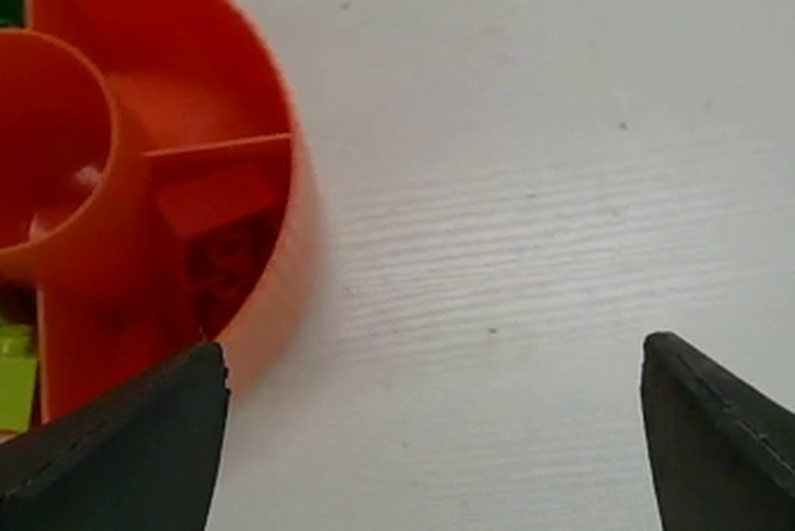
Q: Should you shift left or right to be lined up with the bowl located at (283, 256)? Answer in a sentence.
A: To line up with the bowl located at (283, 256), the gripper must shift left.
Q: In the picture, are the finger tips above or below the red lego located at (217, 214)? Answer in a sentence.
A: In the picture, the finger tips are below the red lego located at (217, 214).
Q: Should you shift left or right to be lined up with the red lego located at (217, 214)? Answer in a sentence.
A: To line up with the red lego located at (217, 214), the gripper must shift left.
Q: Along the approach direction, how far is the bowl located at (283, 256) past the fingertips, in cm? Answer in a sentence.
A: The bowl located at (283, 256) lies ahead of the gripper tips, along the gripper axis, by 7.9 cm.
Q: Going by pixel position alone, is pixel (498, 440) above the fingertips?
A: No.
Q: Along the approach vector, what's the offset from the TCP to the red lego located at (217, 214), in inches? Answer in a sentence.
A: The fingertips would draw level with the red lego located at (217, 214) after a forward move of 3.4 in.
